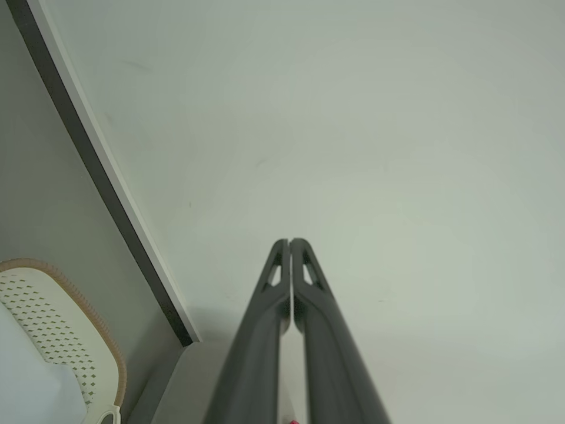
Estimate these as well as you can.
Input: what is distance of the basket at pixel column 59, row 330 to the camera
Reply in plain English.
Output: 42.0 centimeters or so.
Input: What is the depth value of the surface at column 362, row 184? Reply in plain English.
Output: It's about 58.0 centimeters away.
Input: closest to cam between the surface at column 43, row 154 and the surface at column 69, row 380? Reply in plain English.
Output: The surface at column 69, row 380.
